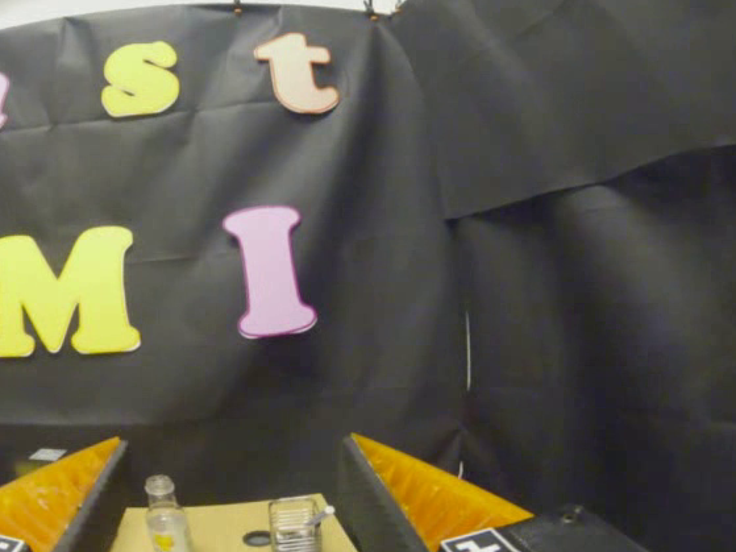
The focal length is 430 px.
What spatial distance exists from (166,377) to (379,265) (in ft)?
1.835

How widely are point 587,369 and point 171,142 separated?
1025 millimetres

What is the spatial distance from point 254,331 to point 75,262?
43.0 cm

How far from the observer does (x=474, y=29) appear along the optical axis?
84.7cm

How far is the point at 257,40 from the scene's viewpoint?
0.943m

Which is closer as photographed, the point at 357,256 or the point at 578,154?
the point at 578,154

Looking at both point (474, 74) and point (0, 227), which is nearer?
point (0, 227)

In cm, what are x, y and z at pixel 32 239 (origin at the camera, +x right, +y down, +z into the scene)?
(-70.6, -9.7, 69.5)

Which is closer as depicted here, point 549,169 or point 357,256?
point 549,169

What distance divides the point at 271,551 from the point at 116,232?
78.1cm

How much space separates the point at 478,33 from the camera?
839 millimetres

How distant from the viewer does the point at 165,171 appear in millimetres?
837

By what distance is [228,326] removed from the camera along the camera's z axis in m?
0.858

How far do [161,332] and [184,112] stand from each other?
0.583 m

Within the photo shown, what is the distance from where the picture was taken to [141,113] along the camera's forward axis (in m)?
0.812

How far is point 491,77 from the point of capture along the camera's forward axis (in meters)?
0.847

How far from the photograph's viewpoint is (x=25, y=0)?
73.3 centimetres

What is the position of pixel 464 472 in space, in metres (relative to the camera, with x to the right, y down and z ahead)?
(0.290, 0.561, 0.992)

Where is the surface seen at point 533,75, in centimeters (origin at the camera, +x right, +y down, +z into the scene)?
(38.0, -44.9, 74.7)

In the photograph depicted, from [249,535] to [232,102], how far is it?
1.044 metres

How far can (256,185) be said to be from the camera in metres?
0.913
